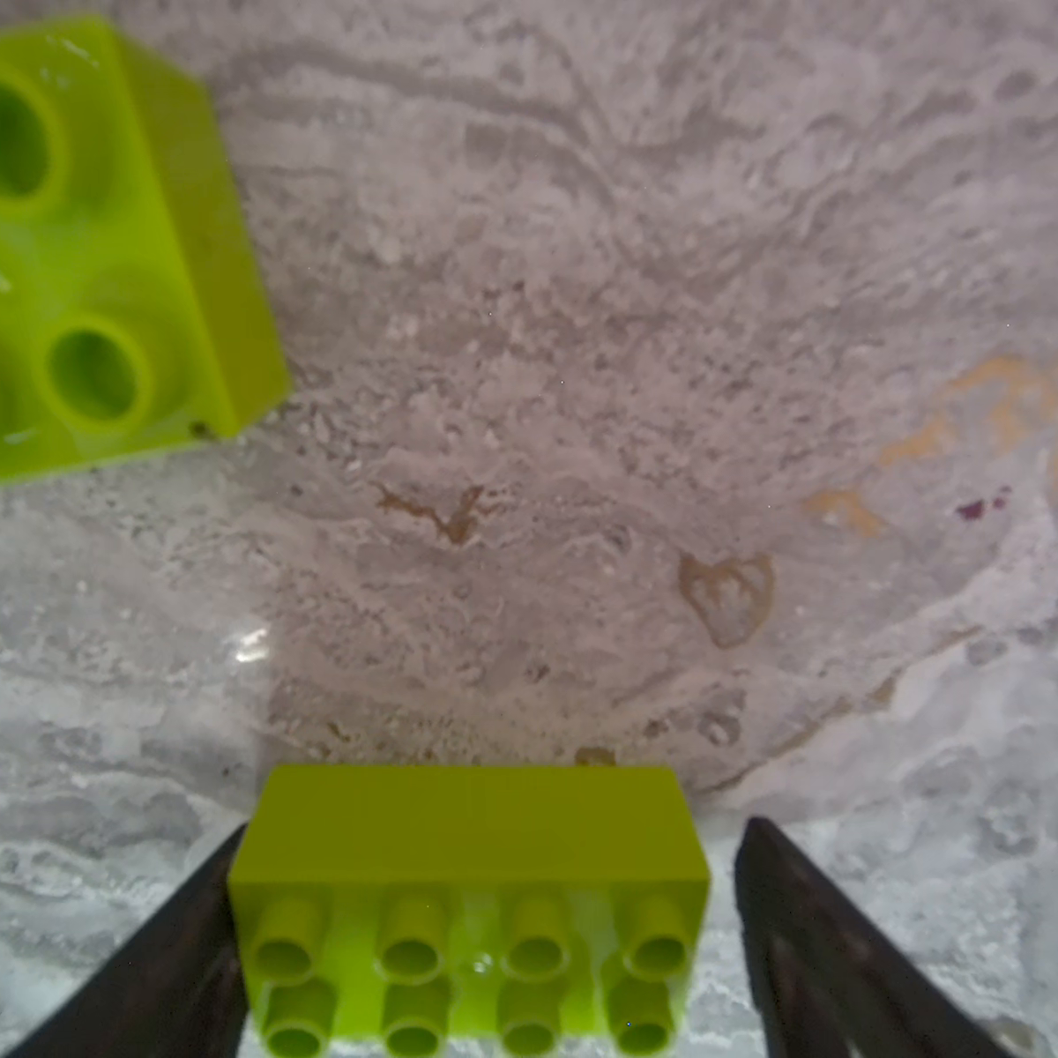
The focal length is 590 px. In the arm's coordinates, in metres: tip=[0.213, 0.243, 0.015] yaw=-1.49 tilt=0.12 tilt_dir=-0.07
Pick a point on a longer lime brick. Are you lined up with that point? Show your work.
Longer lime brick: at (473, 880)
Where the gripper would land: (499, 856)
Offset right in the picture ≈ -0.004 m
Offset up in the picture ≈ 0.011 m (measured in the arm's xy plane; from this camera angle, the point appears below the landing spot)
Picture right, in the arm's axes = (cos(yaw), sin(yaw)) = (cos(-1.49), sin(-1.49)) = (0.081, -0.997)
Picture up, in the arm's axes = (-sin(yaw), cos(yaw)) = (0.997, 0.081)
Move = offset right × picture right + offset up × picture up = -0.004 × (0.081, -0.997) + 0.011 × (0.997, 0.081) = (0.011, 0.005) m
New position = tip + move = (0.213, 0.243) + (0.011, 0.005) = (0.224, 0.248) m
Length of the move = √(0.011² + 0.005²) = 0.012 m
Lined up (within 0.02 m)? 0.012 < 0.02, so yes
